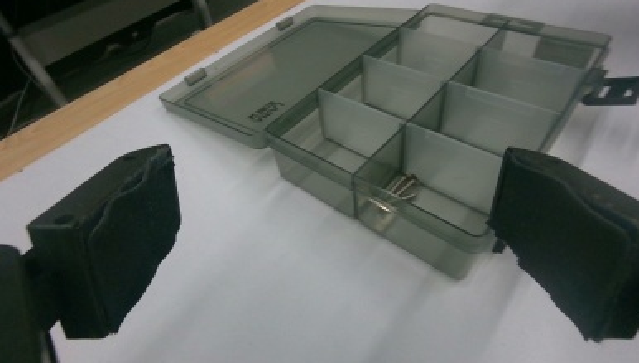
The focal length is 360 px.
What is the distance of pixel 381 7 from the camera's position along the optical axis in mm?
400

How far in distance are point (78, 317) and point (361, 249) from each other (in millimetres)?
149

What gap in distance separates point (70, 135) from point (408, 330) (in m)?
0.342

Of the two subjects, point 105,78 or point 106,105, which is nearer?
point 106,105

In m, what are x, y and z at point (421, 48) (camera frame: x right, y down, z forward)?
(0.077, -0.100, 0.271)

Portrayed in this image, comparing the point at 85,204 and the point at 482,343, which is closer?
the point at 85,204

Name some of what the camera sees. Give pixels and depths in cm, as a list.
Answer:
- box [424, 118]: 21.6 cm

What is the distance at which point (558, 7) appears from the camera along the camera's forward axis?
365 mm

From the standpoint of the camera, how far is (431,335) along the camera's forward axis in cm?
16.5

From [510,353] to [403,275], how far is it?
5.6 cm

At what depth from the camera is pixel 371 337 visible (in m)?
0.167

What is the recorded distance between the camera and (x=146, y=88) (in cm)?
37.3

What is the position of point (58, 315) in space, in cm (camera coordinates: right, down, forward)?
(-4.9, 2.5, 6.6)

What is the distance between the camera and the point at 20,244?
0.222m

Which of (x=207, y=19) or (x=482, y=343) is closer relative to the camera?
(x=482, y=343)

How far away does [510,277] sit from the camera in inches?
7.06

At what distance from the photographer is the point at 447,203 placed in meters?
0.211

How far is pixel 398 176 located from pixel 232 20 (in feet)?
1.181
